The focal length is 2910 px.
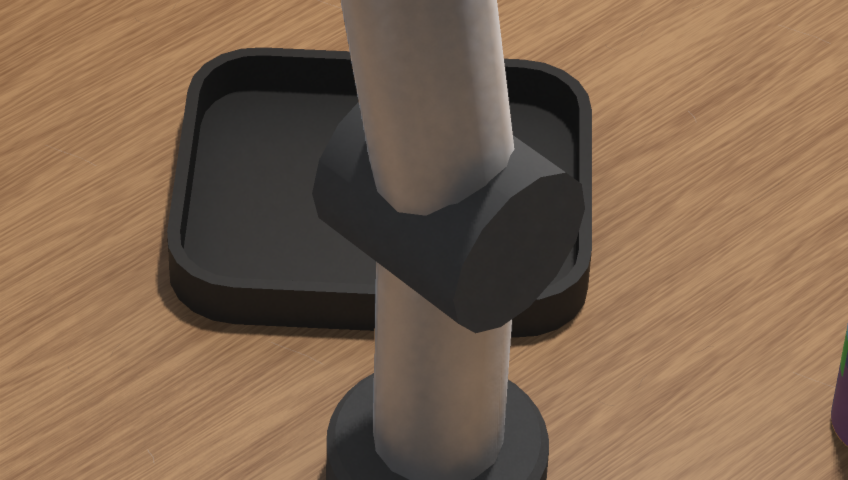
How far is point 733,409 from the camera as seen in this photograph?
1.402 m

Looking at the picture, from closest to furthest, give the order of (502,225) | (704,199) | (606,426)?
1. (502,225)
2. (606,426)
3. (704,199)

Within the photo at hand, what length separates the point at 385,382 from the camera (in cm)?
129.0

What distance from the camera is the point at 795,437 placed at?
4.562ft

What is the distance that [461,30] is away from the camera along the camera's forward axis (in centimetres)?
110.8

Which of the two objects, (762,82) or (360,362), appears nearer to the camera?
(360,362)

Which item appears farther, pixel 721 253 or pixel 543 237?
pixel 721 253

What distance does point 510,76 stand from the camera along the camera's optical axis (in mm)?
1536

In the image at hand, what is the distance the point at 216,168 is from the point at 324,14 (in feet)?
0.448

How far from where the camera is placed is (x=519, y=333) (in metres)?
1.430

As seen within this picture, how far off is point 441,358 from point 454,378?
0.046 ft

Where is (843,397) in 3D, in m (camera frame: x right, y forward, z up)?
(0.197, 1.368, -0.074)

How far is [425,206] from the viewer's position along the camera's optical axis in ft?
3.892

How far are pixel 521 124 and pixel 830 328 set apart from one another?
0.673 feet

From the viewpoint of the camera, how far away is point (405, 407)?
1.288 meters

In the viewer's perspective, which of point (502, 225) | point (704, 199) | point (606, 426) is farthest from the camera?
point (704, 199)

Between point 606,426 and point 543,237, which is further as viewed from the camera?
point 606,426

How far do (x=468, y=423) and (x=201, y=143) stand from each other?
0.965ft

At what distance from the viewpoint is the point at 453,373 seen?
4.149ft

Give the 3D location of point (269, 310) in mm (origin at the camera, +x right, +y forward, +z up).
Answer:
(-76, 1425, -34)

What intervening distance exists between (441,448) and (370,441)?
48 millimetres

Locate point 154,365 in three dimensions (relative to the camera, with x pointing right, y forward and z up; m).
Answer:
(-0.131, 1.412, -0.061)

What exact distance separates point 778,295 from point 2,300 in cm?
38.6
